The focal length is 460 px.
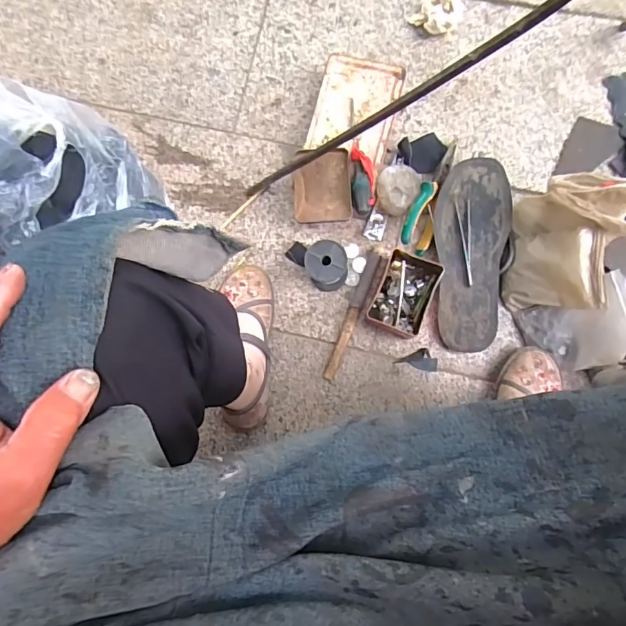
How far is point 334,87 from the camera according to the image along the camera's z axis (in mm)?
703

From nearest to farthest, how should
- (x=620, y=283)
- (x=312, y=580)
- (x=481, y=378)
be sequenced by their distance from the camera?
(x=312, y=580) → (x=620, y=283) → (x=481, y=378)

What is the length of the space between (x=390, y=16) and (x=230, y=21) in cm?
26.7

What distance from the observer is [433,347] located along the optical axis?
68.7 centimetres

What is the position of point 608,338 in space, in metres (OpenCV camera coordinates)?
(0.384, 0.033, 0.590)

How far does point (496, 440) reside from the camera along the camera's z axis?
0.287 m

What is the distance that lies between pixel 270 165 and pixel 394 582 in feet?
2.118

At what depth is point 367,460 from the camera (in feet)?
0.976

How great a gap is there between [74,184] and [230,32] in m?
0.374

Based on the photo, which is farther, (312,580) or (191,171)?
(191,171)

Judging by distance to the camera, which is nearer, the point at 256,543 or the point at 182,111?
the point at 256,543

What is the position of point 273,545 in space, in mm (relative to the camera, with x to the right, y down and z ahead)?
(-23, 134, 262)

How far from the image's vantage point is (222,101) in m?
0.770

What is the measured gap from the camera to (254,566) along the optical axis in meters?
0.258

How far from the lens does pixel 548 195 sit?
577 mm

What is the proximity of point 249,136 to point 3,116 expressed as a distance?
13.32 inches

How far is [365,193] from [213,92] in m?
0.330

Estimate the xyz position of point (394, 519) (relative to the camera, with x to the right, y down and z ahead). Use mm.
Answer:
(51, 129, 283)

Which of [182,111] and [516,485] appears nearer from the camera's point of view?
[516,485]

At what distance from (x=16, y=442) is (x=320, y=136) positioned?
0.603 metres

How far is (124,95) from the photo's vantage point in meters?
0.783

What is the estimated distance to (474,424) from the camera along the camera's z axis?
0.295 metres

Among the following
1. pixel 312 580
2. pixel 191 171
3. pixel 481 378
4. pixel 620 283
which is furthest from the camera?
pixel 191 171
